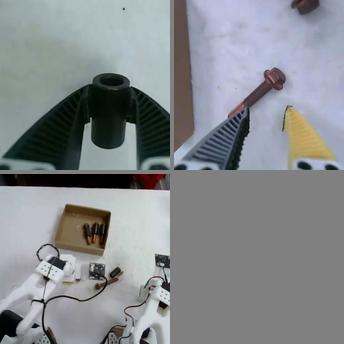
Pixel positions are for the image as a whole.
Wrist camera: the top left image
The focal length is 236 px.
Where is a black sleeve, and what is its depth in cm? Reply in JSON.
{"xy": [111, 114], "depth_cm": 11.9}
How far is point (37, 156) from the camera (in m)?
0.083
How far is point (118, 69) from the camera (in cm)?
13.8
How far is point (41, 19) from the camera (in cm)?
12.9
